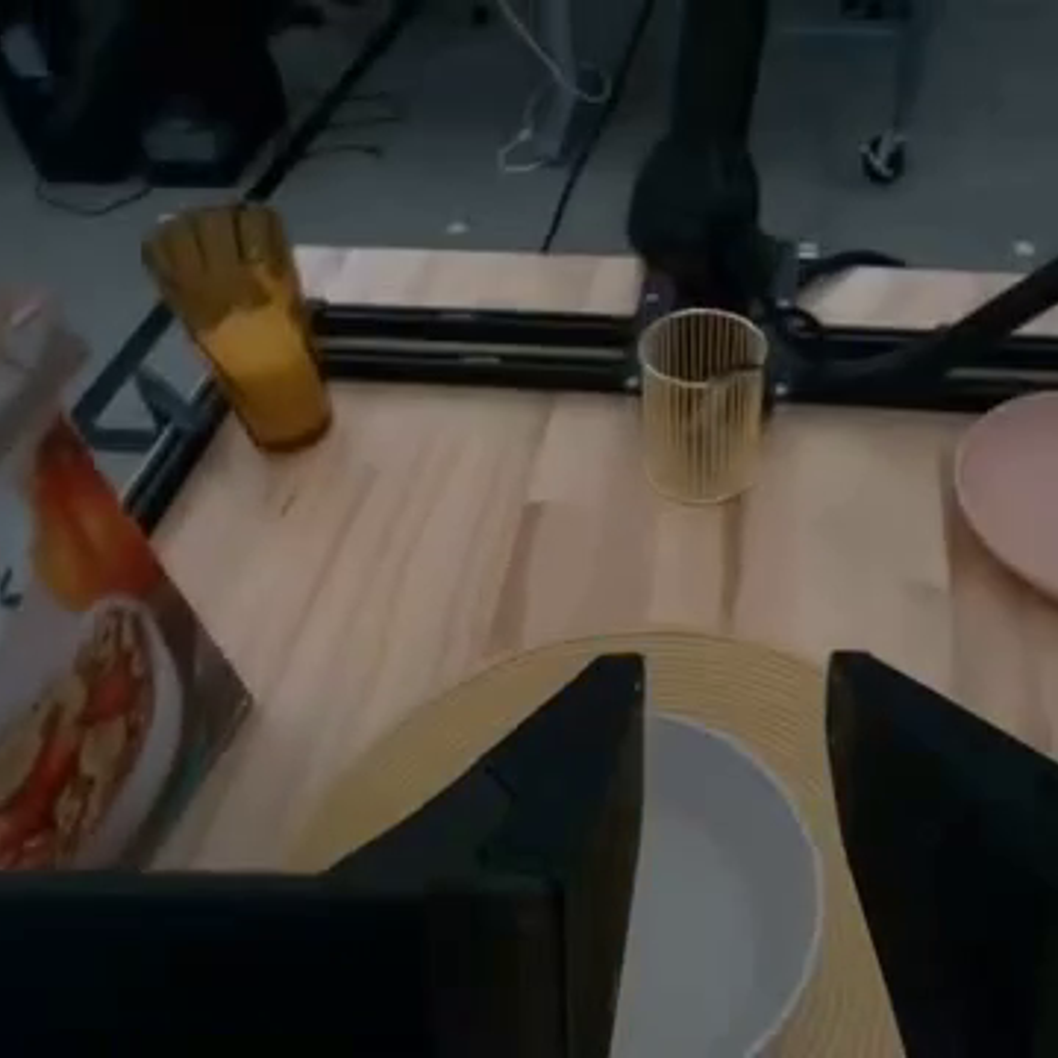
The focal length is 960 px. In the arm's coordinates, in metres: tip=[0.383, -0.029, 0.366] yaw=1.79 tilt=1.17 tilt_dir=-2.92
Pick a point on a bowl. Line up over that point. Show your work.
Bowl: pixel (730, 853)
Where the gripper would land: below the image
Offset right in the image ≈ 0.017 m
Offset up in the image ≈ 0.166 m
Image right, in the arm's axes = (cos(yaw), sin(yaw)) = (cos(1.79), sin(1.79)) = (-0.217, 0.976)
Image up, in the arm's axes = (-sin(yaw), cos(yaw)) = (-0.976, -0.217)
Move = offset right · image right + offset up · image up = 0.017 · (-0.217, 0.976) + 0.166 · (-0.976, -0.217) = (-0.166, -0.019) m
Goal = tip + move = (0.383, -0.029) + (-0.166, -0.019) = (0.217, -0.048) m
Distance to move = √((-0.166)² + (-0.019)²) = 0.167 m
Lined up already (within 0.02 m)? 0.167 ≥ 0.02, so no
